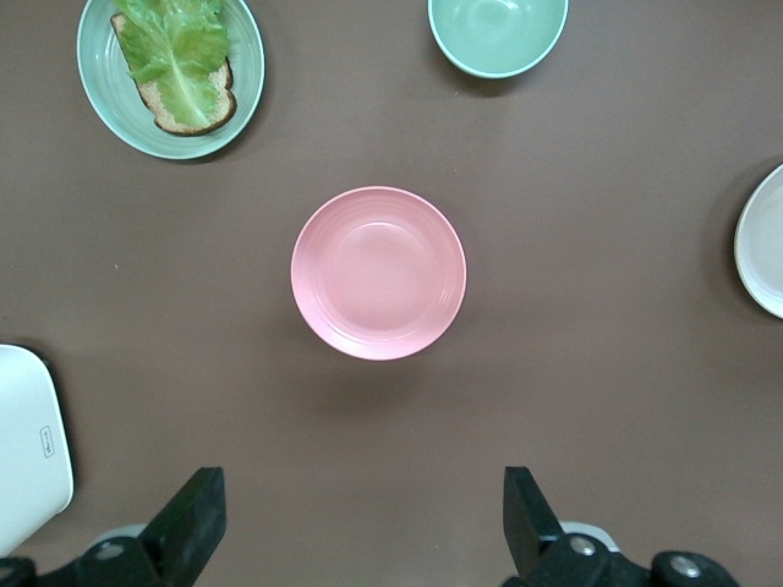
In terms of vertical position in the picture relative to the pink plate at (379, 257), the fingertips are further down.
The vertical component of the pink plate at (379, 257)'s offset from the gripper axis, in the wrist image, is 7.6 centimetres up.
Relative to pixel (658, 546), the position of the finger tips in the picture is higher.
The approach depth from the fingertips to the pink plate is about 39.7 centimetres.
